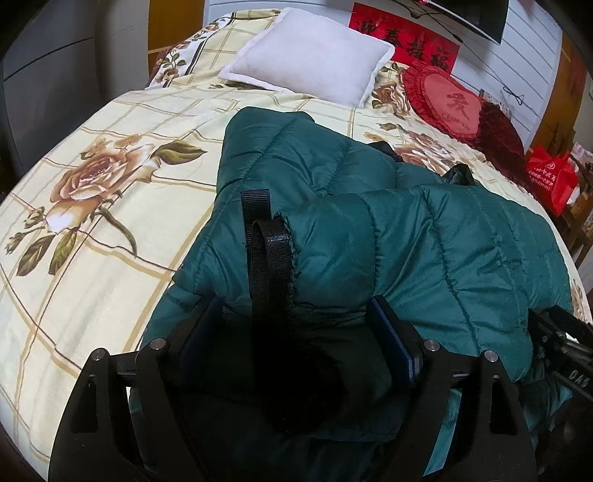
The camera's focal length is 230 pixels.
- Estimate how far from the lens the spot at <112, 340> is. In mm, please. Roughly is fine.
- 100 mm
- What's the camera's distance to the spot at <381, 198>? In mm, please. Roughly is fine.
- 117 mm
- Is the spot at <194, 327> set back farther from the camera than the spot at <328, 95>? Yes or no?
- no
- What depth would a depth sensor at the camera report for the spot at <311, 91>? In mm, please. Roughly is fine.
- 469 mm
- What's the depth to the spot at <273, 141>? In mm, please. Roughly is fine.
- 156 mm
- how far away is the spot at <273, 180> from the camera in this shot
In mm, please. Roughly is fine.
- 137 mm
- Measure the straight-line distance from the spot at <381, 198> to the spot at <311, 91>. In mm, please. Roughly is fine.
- 495 mm
